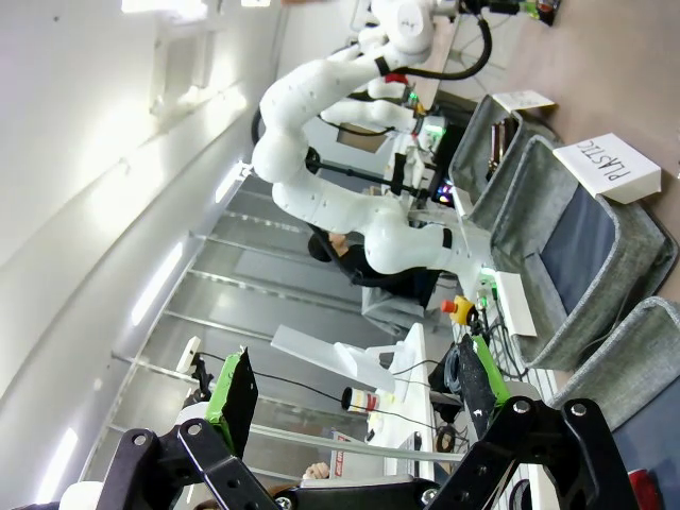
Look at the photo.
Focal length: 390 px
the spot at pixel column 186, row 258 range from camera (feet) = 12
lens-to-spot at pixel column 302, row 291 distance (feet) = 12
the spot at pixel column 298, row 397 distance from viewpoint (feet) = 10
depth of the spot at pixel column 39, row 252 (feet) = 6
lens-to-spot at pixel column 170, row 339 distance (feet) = 10
